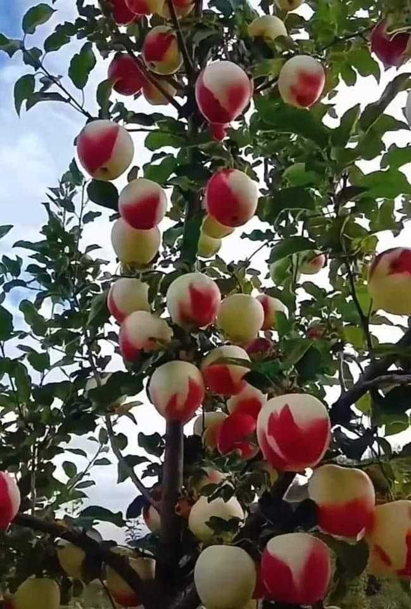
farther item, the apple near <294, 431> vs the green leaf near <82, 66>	the green leaf
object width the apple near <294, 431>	0.08 meters
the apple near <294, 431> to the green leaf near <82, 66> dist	0.68 meters
